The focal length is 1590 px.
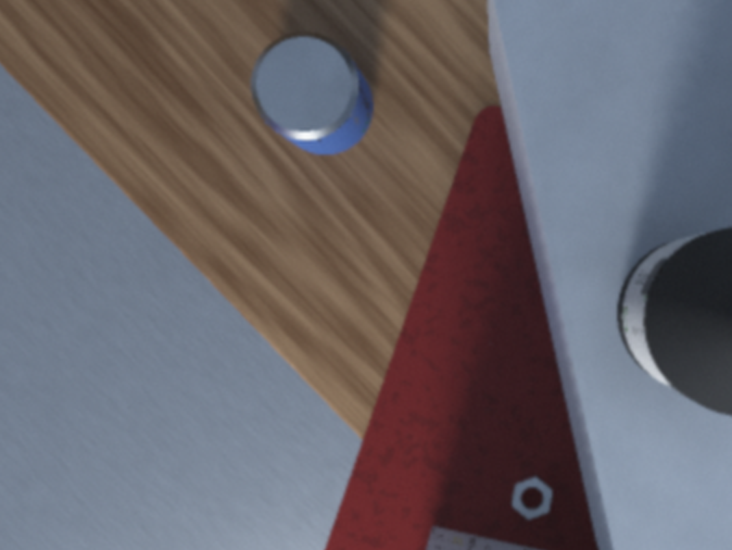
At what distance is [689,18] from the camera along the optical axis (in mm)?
802

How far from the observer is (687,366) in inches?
23.66

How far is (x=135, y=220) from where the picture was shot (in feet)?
5.867

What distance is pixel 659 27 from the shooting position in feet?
2.636

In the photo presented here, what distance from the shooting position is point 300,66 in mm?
992

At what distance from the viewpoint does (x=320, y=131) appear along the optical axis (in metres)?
0.992
